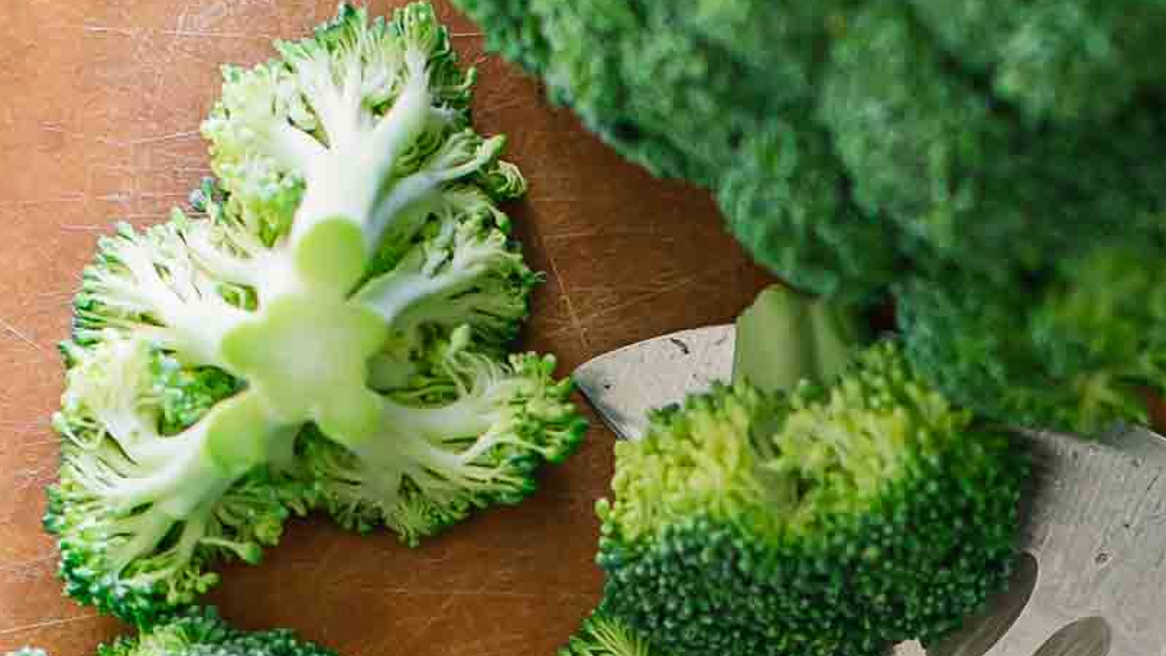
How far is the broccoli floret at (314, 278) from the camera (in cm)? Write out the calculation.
Opposite edges: (55, 554), (573, 390)
Actual size ≈ 6.1 cm
Size in pixels = sqrt((573 - 55)^2 + (554 - 390)^2) = 543 px
Focal length ≈ 4810 px
Depth = focal length * actual size / size in pixels = 4810 * 6.1 / 543 = 54.0 cm
